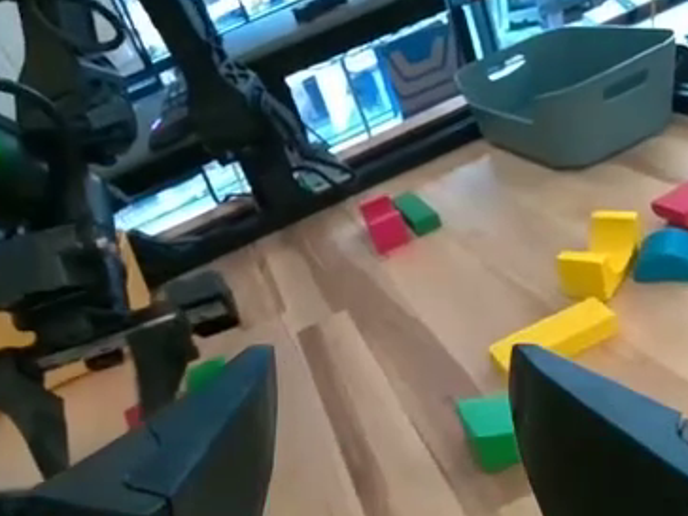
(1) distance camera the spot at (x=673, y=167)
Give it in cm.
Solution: 49.5 cm
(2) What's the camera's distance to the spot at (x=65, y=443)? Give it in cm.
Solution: 35.1 cm
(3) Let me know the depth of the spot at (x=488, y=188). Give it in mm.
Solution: 584 mm
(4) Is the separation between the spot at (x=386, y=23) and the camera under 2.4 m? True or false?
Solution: True
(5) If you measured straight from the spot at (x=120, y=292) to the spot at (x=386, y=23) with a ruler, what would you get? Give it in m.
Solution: 0.809 m
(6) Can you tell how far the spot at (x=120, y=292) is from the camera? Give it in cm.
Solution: 36.2 cm
